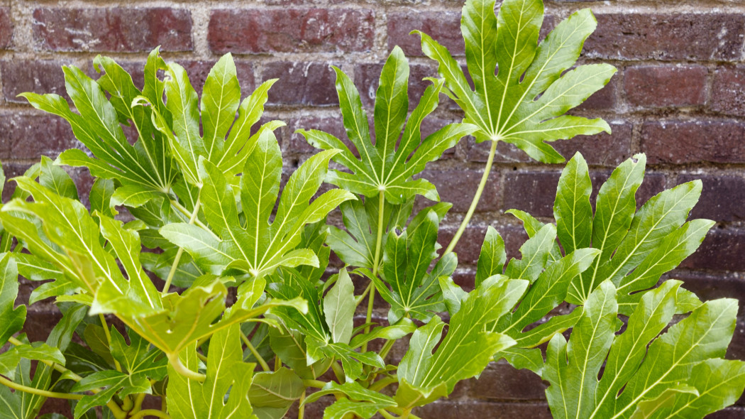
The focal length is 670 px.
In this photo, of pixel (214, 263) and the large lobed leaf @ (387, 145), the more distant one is the large lobed leaf @ (387, 145).
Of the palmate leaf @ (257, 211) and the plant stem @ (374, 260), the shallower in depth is the palmate leaf.
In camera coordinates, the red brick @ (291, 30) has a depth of 37 inches.
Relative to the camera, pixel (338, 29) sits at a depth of 37 inches.
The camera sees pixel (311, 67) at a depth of 37 inches.
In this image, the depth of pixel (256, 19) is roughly 36 inches.
